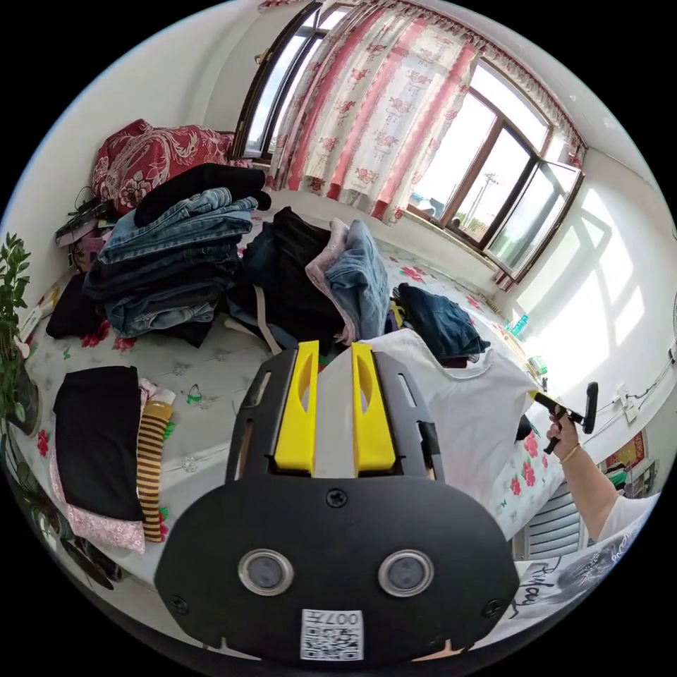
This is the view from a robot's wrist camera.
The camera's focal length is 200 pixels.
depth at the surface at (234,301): 40.6 cm
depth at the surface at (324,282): 32.8 cm
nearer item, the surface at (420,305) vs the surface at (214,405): the surface at (214,405)
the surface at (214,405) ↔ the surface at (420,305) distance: 63.0 cm
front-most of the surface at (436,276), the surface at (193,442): the surface at (193,442)
